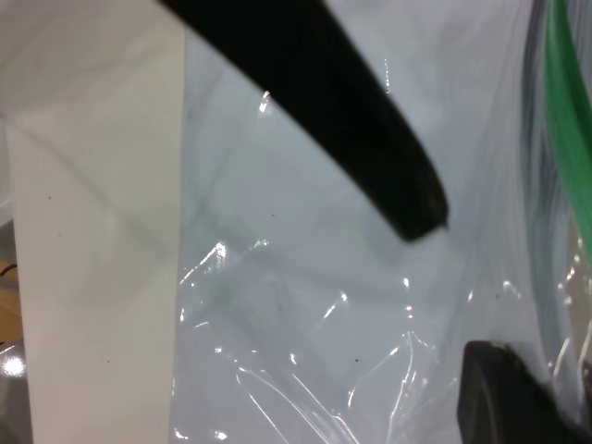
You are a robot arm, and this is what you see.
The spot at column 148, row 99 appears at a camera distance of 0.330 meters.
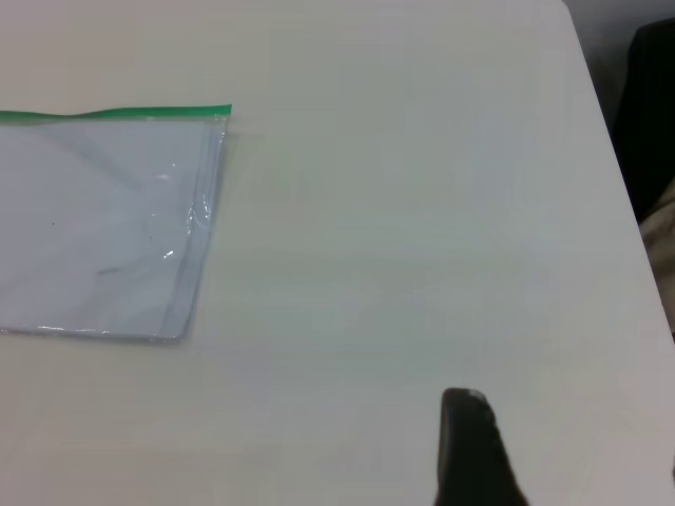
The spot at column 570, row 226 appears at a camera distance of 0.575 meters.
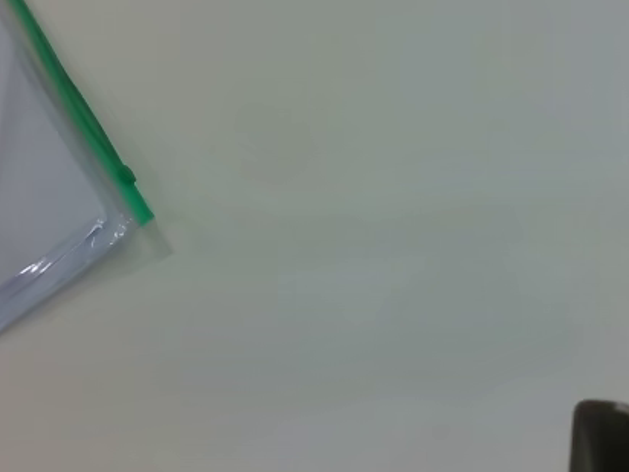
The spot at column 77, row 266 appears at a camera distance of 0.557 meters.
